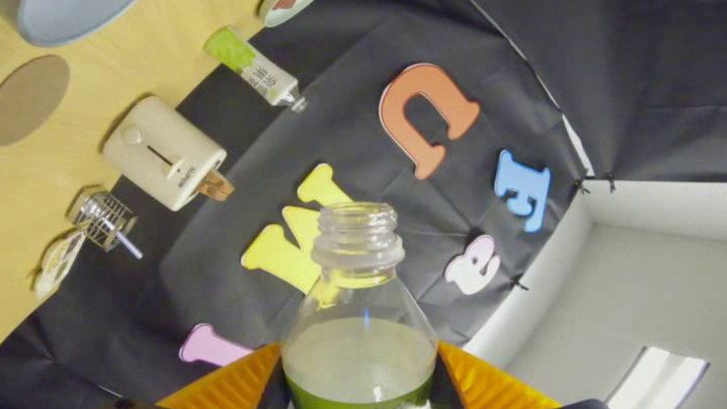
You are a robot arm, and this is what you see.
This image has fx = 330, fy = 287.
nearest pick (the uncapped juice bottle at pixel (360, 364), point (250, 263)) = uncapped juice bottle at pixel (360, 364)
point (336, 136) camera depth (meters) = 0.78
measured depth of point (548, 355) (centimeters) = 131
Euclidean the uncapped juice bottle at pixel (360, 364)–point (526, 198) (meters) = 1.21
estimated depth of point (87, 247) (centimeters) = 58
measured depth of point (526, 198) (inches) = 45
